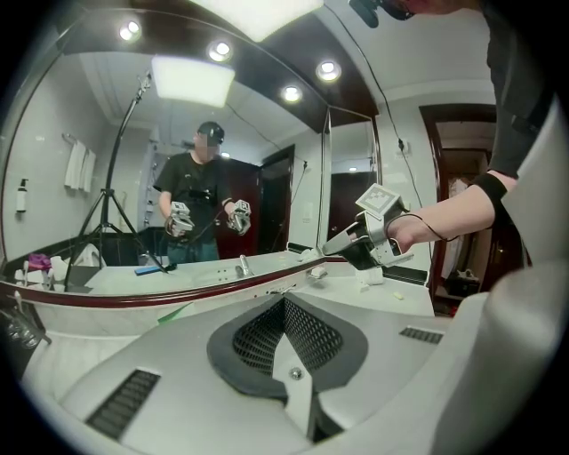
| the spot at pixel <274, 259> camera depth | 1084 mm |
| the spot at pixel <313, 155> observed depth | 1159 mm |
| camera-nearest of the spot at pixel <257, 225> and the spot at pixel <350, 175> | The spot at pixel <350, 175> |
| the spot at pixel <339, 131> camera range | 980 mm |
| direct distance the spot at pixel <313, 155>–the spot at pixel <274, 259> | 999 mm |
